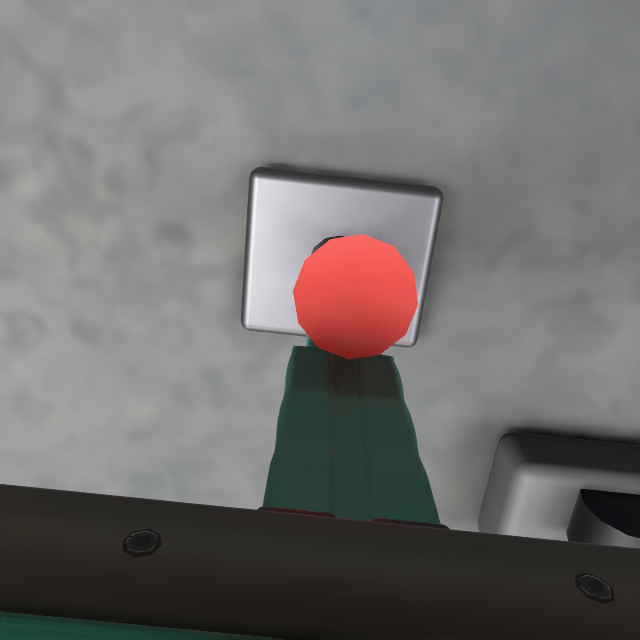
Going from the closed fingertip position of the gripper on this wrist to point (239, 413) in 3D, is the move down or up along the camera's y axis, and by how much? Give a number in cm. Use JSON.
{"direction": "down", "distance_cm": 4.7}

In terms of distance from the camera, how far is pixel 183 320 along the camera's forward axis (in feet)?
0.928

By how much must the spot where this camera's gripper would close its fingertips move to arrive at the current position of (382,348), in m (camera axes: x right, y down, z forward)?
(0.009, 0.002, -0.078)

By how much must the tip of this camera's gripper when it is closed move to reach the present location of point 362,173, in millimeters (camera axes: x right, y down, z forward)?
(14, -74, 47)

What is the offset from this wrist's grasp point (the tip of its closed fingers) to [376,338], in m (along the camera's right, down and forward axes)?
(0.007, -0.001, -0.078)

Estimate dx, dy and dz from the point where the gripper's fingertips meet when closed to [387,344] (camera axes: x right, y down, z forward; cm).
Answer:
(1.0, 0.1, -7.8)

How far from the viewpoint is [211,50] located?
23.8 centimetres

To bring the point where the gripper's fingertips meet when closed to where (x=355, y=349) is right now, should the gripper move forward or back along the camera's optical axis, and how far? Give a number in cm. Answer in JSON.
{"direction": "back", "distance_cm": 7.8}

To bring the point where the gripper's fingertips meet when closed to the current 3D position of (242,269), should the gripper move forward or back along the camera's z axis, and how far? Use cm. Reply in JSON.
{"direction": "forward", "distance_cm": 6.4}

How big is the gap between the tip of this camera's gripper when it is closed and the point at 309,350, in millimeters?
51

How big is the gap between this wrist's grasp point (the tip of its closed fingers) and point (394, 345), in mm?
70

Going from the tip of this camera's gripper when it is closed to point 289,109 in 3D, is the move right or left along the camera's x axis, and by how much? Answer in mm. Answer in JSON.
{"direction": "left", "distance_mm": 20}

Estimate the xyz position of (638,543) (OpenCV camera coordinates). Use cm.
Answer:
(14.0, 9.8, 23.7)

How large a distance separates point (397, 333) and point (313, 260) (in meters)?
0.027

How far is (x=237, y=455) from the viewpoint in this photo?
31.1cm

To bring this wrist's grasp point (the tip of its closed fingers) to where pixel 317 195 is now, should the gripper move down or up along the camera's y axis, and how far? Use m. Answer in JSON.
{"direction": "up", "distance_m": 0.061}

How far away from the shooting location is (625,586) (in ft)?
0.232

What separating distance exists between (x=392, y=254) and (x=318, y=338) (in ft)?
0.087

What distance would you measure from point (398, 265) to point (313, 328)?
25 millimetres

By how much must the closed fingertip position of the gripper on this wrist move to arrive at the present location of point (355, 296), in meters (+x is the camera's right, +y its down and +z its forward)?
(0.002, -0.011, -0.080)
